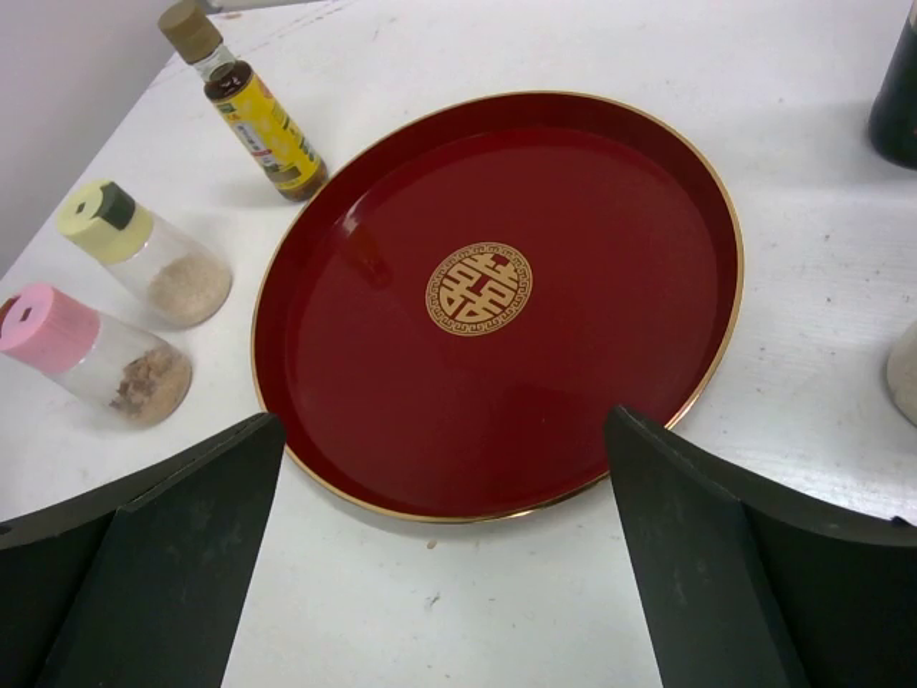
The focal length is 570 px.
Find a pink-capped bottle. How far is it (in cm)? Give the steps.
Location: (106, 361)
Opposite edges: (72, 393), (109, 315)
Span in the image = sqrt((109 - 72)**2 + (393 - 315)**2) = 86 px
Physical span ~ 5.3 cm
Depth = focal length * physical span / span in the image = 570 * 5.3 / 86 = 35.1 cm
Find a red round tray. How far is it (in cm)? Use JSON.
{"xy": [520, 268], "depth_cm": 35.6}
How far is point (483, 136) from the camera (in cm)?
42.2
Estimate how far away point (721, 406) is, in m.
0.28
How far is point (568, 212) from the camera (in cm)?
36.5
